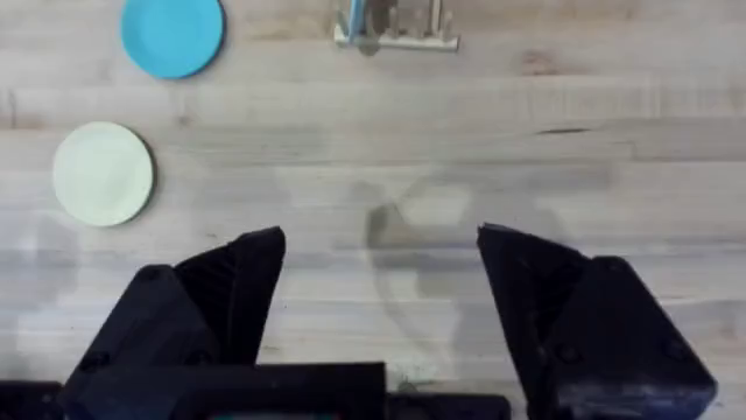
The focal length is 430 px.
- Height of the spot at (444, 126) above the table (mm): 0
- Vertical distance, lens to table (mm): 452
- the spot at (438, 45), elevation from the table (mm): 15
